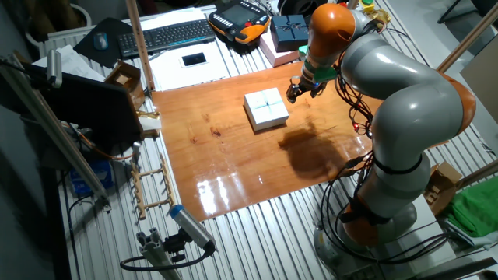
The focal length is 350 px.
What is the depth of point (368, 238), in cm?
94.6
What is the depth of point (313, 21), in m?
0.987
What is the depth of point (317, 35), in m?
0.986
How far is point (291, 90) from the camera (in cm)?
125.0
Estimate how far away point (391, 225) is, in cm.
92.3
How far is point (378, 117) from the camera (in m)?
0.738
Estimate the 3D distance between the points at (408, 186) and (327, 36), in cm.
44.4
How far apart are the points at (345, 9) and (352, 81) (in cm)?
23.5
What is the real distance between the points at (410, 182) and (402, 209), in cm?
10.6
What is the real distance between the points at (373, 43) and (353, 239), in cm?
51.6
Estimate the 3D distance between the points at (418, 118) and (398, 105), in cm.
4.6
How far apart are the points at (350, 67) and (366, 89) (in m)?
0.067
